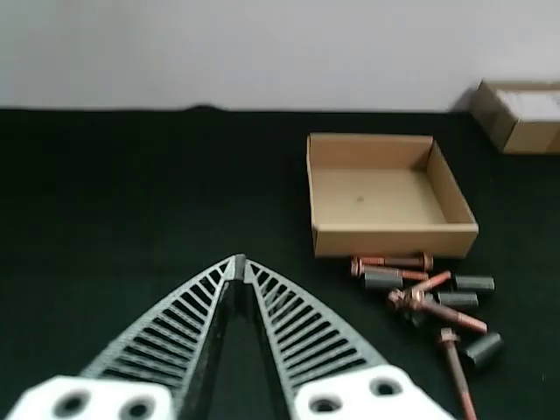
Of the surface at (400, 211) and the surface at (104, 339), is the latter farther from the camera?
No
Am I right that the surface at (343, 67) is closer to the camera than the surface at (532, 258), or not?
No
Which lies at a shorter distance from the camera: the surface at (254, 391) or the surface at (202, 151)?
The surface at (254, 391)
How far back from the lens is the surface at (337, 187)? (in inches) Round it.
19 inches
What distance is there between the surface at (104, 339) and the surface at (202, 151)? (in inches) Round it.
11 inches
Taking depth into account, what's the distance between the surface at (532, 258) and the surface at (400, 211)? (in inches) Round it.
5 inches
